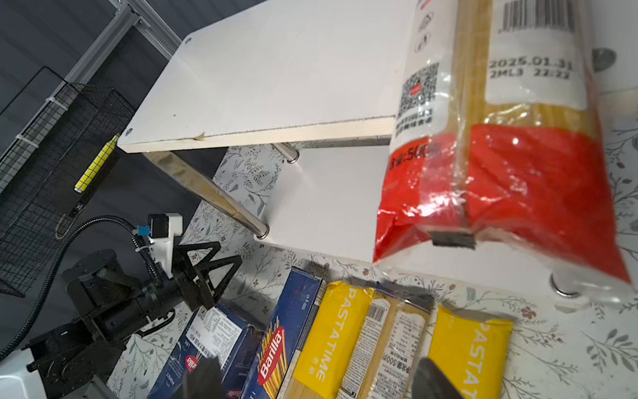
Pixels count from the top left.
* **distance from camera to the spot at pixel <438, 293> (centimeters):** 47.3
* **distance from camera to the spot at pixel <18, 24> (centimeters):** 60.9
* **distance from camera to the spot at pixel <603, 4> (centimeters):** 15.7
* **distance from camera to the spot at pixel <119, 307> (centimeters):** 47.6
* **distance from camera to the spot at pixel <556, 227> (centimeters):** 10.7
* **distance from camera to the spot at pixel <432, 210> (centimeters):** 12.6
